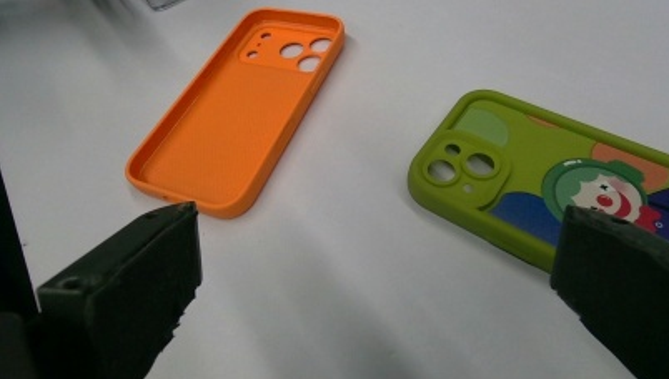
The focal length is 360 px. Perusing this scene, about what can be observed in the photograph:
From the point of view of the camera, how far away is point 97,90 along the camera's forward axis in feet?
0.812

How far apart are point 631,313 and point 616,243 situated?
0.044 feet

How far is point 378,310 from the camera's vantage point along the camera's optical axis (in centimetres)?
14.5

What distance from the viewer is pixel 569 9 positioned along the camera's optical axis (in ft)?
0.747

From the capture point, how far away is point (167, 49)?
0.262 meters

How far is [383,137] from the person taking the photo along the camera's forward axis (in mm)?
191

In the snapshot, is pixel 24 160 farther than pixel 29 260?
Yes

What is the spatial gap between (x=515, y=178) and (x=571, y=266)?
84 mm

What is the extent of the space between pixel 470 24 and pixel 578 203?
0.469 feet

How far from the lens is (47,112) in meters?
0.243

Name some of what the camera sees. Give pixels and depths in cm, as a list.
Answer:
- orange phone case (238,112): 21.5 cm
- green phone case (555,177): 15.6 cm

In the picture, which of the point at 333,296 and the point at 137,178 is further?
the point at 137,178

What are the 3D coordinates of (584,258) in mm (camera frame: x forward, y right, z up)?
(77, 54, -15)

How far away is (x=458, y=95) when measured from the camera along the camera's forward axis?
0.656ft

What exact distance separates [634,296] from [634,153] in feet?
0.406

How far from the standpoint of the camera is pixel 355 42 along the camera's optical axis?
0.238 m

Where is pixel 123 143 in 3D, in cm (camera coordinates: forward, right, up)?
(21.6, -12.6, 2.7)
